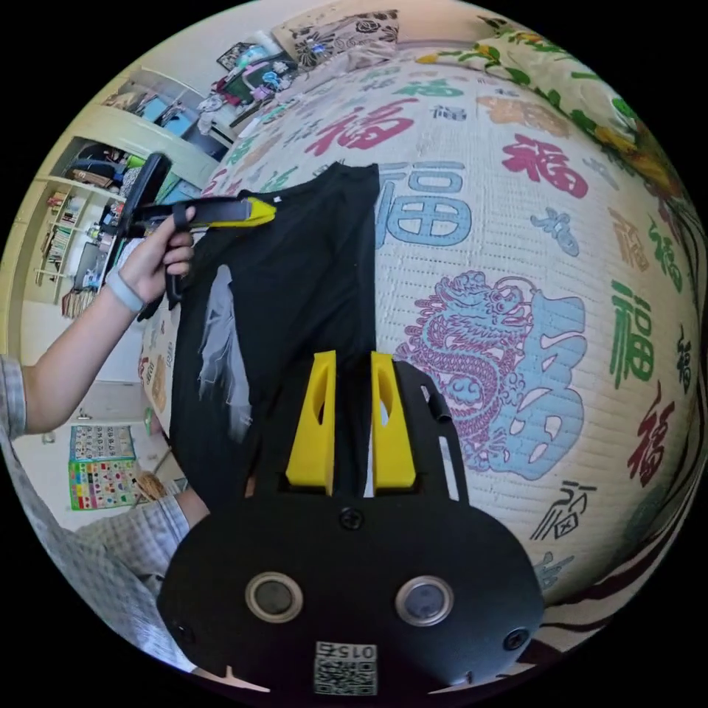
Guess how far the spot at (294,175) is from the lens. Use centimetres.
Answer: 24.5 cm
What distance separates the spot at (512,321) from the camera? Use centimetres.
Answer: 12.8 cm
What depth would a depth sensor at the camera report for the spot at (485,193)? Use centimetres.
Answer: 13.7 cm
